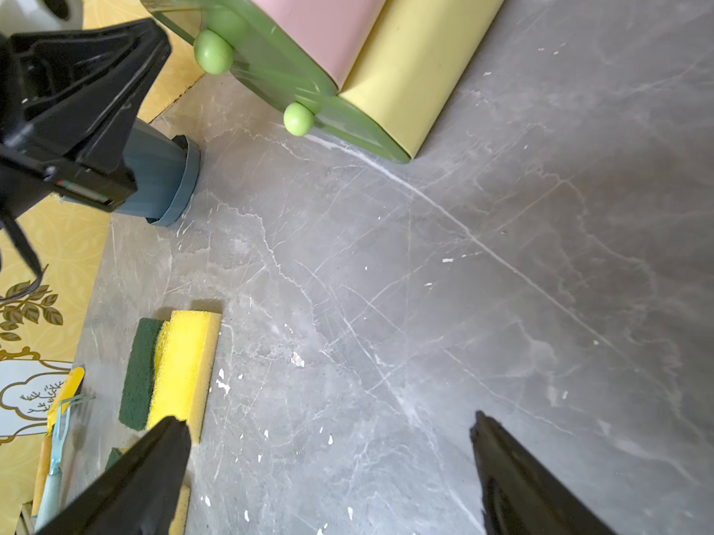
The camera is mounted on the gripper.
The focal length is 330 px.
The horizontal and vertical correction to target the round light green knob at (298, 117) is 2 cm to the left and 6 cm up.
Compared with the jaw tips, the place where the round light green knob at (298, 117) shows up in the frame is higher.
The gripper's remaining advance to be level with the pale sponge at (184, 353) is 19 cm.
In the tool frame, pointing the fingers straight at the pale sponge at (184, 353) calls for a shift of 14 cm to the left and 15 cm down.
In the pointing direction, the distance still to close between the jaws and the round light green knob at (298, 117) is 19 cm.
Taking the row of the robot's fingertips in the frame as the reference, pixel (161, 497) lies below it.
